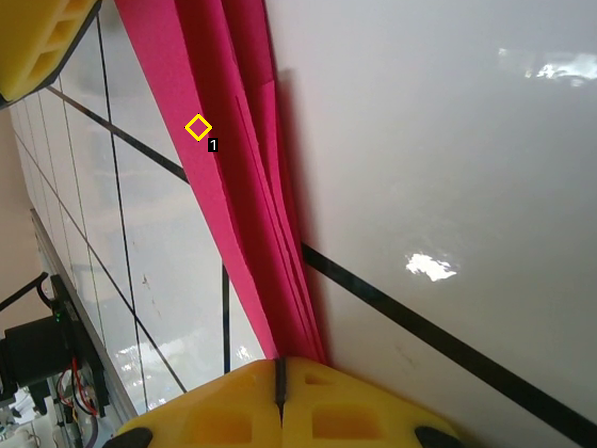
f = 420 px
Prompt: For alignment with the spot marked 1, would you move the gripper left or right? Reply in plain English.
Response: Left for the spot marked 1.

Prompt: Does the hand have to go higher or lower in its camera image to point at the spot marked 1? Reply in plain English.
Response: Head up to aim at the spot marked 1.

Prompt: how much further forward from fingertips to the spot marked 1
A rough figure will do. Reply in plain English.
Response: Something like 1 inch.

